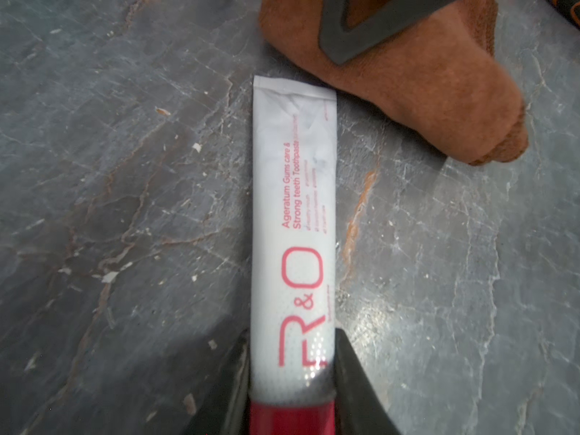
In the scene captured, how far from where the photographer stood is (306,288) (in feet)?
0.275

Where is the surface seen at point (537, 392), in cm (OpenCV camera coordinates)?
(12.0, 8.0, 12.0)

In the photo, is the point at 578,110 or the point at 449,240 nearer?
the point at 449,240

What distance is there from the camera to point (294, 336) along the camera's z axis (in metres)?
0.078

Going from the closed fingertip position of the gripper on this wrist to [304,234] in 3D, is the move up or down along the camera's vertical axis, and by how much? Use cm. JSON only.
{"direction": "up", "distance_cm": 4.2}

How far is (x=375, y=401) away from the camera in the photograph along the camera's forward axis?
0.064 meters

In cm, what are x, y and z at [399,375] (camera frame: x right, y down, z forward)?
(4.8, 6.5, 10.8)

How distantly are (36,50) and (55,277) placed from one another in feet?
0.347

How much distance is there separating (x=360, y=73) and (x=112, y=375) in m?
0.156

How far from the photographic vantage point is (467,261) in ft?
0.440

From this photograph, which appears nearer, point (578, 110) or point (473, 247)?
point (473, 247)

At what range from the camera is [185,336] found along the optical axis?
95 millimetres

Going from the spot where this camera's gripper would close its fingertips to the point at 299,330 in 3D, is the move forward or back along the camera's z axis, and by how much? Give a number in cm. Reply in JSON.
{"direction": "back", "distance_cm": 1.7}

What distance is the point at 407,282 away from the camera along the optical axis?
0.122 m

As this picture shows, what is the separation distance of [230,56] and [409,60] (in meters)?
0.097

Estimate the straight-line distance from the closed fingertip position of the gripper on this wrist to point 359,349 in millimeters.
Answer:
33

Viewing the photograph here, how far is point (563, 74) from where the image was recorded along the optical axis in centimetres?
22.0

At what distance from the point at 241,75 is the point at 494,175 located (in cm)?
17.1

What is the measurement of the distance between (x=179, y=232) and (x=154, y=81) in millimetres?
78

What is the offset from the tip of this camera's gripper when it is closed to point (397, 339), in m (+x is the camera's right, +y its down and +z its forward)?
(0.049, 0.004, 0.016)

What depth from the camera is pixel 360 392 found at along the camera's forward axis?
0.218 feet

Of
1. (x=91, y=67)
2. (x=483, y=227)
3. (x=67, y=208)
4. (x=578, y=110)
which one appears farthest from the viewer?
(x=578, y=110)

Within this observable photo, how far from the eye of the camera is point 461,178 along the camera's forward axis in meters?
0.152

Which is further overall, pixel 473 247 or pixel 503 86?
pixel 473 247

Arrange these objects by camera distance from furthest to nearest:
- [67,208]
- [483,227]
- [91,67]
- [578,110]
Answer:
1. [578,110]
2. [483,227]
3. [91,67]
4. [67,208]

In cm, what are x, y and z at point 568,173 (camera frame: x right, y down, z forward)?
(20.4, -3.0, 17.7)
